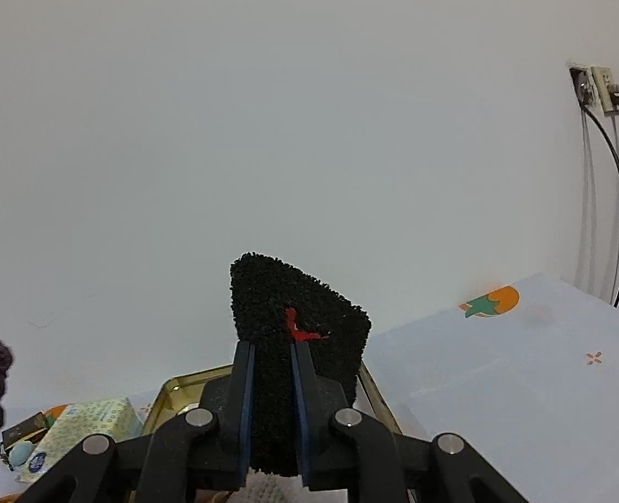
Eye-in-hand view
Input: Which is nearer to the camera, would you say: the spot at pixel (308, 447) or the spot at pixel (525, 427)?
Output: the spot at pixel (308, 447)
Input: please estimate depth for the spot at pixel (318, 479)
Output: 2.4 inches
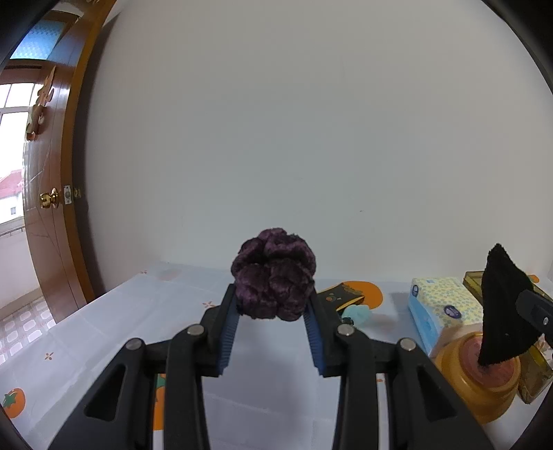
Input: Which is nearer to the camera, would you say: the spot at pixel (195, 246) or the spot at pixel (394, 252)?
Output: the spot at pixel (394, 252)
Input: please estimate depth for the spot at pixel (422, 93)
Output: 9.5 inches
